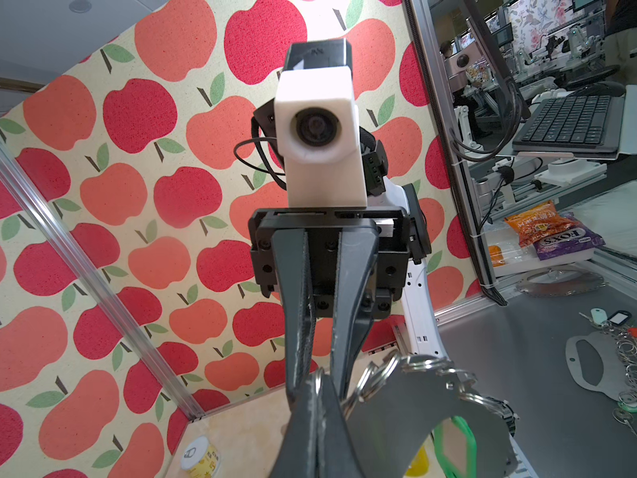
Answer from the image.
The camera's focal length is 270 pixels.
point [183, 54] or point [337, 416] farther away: point [183, 54]
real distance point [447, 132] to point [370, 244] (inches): 24
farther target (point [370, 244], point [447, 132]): point [447, 132]
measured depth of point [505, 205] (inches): 44
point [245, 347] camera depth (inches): 34
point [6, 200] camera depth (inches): 26
